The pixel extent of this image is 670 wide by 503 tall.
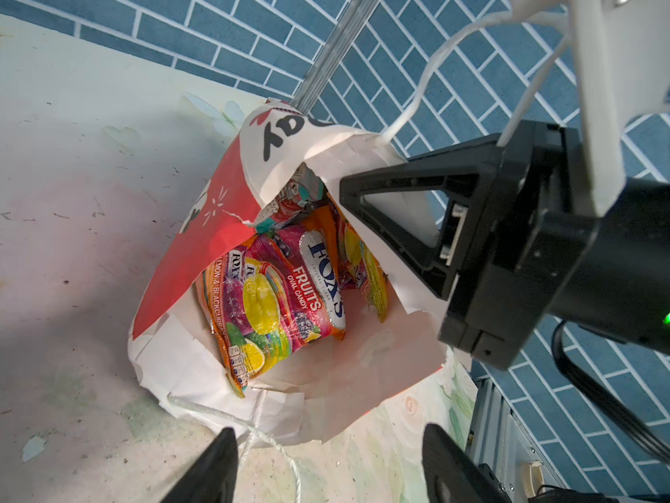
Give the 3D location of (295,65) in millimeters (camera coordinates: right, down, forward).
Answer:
(-86, -363, 625)

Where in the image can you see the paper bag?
[199, 243]

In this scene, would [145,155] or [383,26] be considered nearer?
[145,155]

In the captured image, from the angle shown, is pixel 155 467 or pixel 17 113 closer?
pixel 155 467

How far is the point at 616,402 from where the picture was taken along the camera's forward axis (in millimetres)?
91

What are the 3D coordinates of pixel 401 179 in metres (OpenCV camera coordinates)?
(0.027, -0.026, 0.116)

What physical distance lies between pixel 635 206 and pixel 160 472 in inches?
10.90

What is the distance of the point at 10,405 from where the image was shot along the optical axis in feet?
0.51

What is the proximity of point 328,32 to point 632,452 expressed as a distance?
3.090 ft

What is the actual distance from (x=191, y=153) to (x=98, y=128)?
3.67 inches

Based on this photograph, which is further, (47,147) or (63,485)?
(47,147)

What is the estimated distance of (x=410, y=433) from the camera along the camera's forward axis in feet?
1.17

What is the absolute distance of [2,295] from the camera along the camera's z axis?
18.1 cm

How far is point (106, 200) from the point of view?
10.36 inches

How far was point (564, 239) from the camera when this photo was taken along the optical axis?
7.4cm

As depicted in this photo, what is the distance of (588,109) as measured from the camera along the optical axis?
75mm

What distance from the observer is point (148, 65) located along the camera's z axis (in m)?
0.41

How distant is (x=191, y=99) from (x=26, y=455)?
0.43 metres
